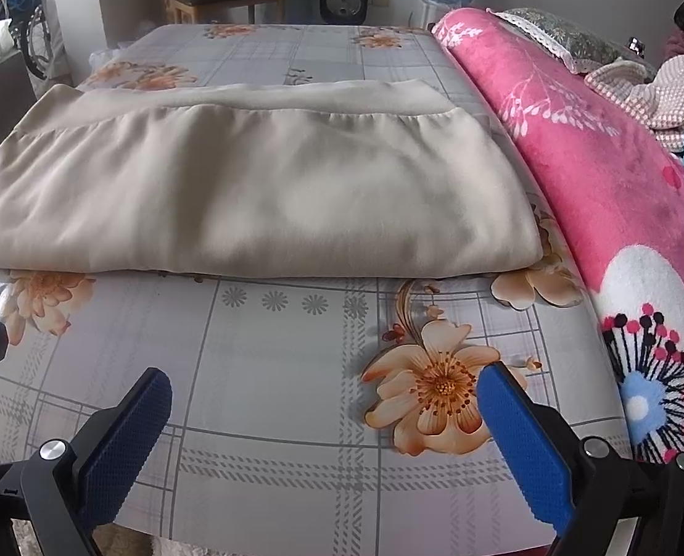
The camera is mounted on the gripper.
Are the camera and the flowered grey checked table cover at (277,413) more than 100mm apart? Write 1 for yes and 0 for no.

1

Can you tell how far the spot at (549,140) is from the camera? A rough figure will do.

Roughly 354mm.

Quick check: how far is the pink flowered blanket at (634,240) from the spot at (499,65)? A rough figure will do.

Roughly 378mm.

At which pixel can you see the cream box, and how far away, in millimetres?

Cream box not found.

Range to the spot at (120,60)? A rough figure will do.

Roughly 476mm.

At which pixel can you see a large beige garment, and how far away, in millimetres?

(246,191), 249mm

